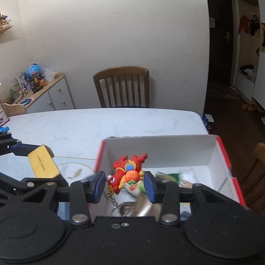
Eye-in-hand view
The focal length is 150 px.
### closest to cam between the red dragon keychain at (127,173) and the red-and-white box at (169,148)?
The red dragon keychain.

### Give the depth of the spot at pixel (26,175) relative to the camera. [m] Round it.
0.41m.

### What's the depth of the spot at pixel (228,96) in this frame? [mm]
2200mm.

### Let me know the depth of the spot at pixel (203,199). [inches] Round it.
3in.

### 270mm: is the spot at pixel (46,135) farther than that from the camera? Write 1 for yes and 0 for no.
1

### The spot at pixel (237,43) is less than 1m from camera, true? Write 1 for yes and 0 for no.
0

